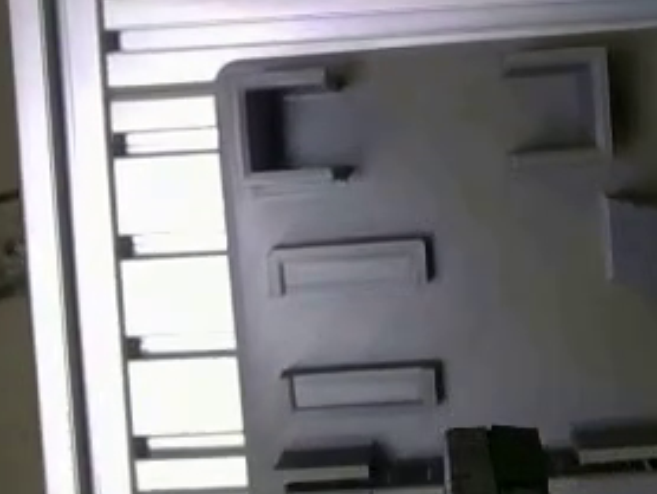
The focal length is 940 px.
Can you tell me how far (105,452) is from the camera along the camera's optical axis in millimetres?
379

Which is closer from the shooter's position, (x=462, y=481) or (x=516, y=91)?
(x=462, y=481)

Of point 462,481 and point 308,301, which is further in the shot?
point 308,301

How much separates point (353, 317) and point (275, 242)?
4.0 cm

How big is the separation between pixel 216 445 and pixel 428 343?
0.093 metres

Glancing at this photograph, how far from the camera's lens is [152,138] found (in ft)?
1.204

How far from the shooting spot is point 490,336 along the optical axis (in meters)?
0.347

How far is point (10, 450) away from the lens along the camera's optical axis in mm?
1219

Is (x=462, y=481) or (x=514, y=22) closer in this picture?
(x=462, y=481)

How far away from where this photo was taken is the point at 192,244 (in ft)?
1.208

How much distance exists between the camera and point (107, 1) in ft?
1.187

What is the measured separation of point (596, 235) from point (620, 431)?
0.074m

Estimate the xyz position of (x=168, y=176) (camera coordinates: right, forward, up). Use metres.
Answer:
(-0.061, 0.365, 0.028)

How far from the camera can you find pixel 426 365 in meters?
0.349

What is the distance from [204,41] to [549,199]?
144 mm

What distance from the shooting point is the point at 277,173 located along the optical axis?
315 mm

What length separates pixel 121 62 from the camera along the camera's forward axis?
14.32 inches

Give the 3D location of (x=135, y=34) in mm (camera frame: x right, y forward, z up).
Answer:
(-73, 364, 82)

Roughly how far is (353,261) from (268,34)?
0.092 m

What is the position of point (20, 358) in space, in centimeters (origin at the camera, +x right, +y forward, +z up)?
(-37.9, 120.3, -13.7)

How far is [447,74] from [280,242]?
3.46 inches
